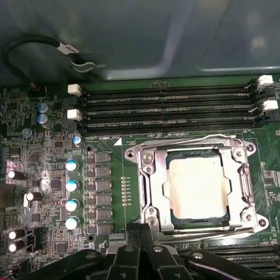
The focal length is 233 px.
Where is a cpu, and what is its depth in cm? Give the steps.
Position in the image: (197, 186)
Opposite edges: (196, 157), (200, 219)
Apparent span = sqrt((200 - 196)^2 + (219 - 157)^2) = 62 px
Real span: about 4.4 cm
Depth = focal length * real span / apparent span = 233 * 4.4 / 62 = 16.5 cm
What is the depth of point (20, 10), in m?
0.121
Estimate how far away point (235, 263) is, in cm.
10.0
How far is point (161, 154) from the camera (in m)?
0.174
